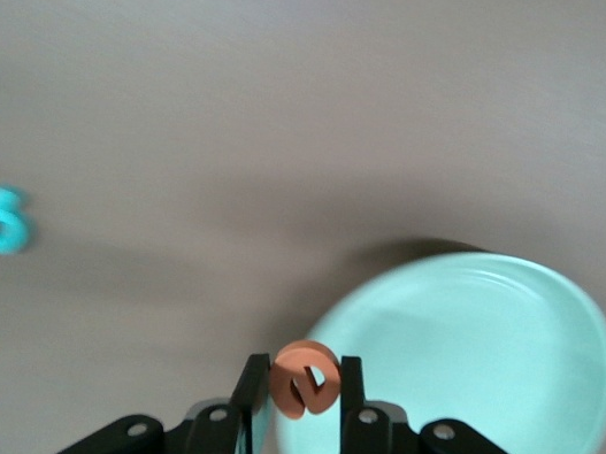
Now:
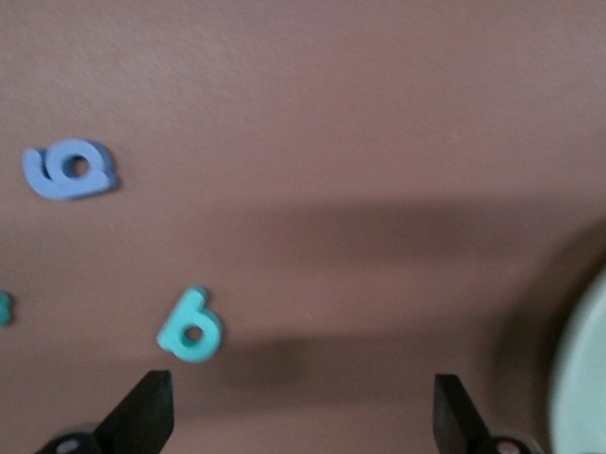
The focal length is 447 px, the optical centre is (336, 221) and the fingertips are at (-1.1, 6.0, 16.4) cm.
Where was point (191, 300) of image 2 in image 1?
[2, 198]
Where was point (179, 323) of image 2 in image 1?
out of view
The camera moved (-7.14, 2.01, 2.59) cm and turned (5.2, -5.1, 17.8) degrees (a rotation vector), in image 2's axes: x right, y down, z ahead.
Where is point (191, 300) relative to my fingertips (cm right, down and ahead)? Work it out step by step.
Match in image 1: (2, 198)
Lens distortion: small
Without the rotation = (2, 198) rotated by (-5.2, 5.1, -17.8) degrees = (71, 330)
Parallax in x = 71 - 191 = -120 px
Pixels from centre = 71 - 336 = -265 px
Depth = (focal length · move right - pixels from centre · move ahead) / parallax = (447 · (-7.14) - (-265) · 2.59) / (-120) = (-3191.58 - (-686.35)) / (-120) = -2505.23 / (-120) = 20.9 cm
Right of the camera = (x - centre x) · depth / focal length = (191 - 336) · 20.9 / 447 = -6.8 cm
Down from the camera = (y - centre y) · depth / focal length = (300 - 221) · 20.9 / 447 = 3.7 cm
Offset = (right, down, depth) - fingertips = (-6.8, 3.7, 20.9) - (-1.1, 6.0, 16.4) = (-5.7, -2.3, 4.5) cm
Between the fingers? no
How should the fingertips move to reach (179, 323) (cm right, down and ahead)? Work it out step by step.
Match in image 1: out of view, so can't triangulate
Estimated depth ≈ 20.3 cm
Right of the camera = (x - centre x) · depth / focal length = (179 - 336) · 20.3 / 447 = -7.1 cm
Down from the camera = (y - centre y) · depth / focal length = (323 - 221) · 20.3 / 447 = 4.6 cm
Offset = (right, down, depth) - fingertips = (-7.1, 4.6, 20.3) - (-1.1, 6.0, 16.4) = (-6.0, -1.4, 3.9) cm
Between the fingers? no
